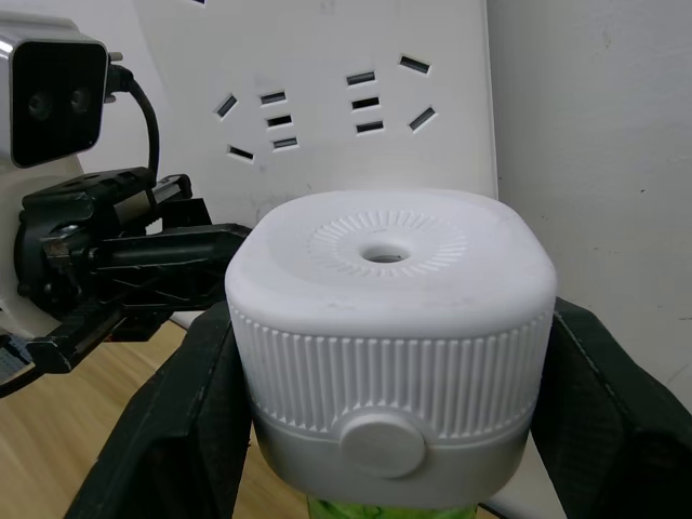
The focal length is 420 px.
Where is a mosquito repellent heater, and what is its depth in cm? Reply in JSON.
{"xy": [389, 325], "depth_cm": 5.8}
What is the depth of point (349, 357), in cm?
6.0
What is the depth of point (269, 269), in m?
0.07
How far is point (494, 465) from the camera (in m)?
0.07
